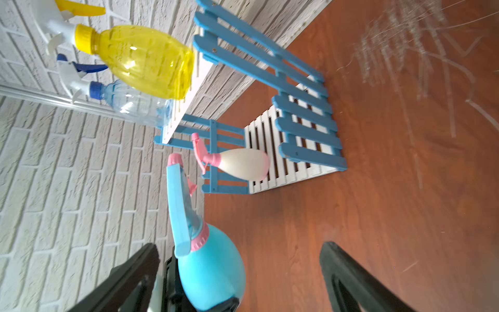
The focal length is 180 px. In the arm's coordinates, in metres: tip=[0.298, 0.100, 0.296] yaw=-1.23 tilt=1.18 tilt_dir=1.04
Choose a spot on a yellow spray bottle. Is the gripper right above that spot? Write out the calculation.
Yellow spray bottle: at (141, 53)
Where the gripper would land: (417, 232)
Error right in the picture ≈ -0.140 m
Error up in the picture ≈ 0.213 m
Picture right, in the arm's axes = (cos(yaw), sin(yaw)) = (cos(-1.23), sin(-1.23)) = (0.334, -0.942)
Picture up, in the arm's axes = (-sin(yaw), cos(yaw)) = (0.942, 0.334)
Move = error right × picture right + error up × picture up = -0.140 × (0.334, -0.942) + 0.213 × (0.942, 0.334) = (0.154, 0.203) m
New position = tip + move = (0.298, 0.100) + (0.154, 0.203) = (0.452, 0.303) m
Distance to move = √(0.154² + 0.203²) = 0.255 m
Lined up (within 0.02 m)? 0.255 ≥ 0.02, so no
